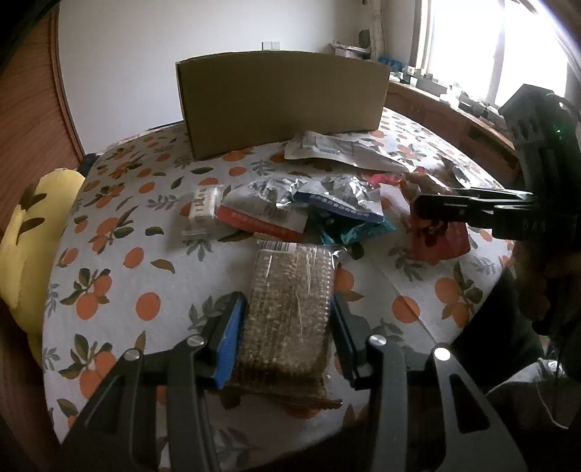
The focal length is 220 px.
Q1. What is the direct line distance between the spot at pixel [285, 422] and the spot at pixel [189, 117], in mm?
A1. 273

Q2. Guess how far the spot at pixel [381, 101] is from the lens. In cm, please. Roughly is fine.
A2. 29

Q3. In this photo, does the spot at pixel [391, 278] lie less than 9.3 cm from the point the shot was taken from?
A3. no

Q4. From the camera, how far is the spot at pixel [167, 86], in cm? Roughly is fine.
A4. 133

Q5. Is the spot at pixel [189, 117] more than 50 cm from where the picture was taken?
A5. no

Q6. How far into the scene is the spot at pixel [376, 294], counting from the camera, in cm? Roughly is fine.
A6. 14

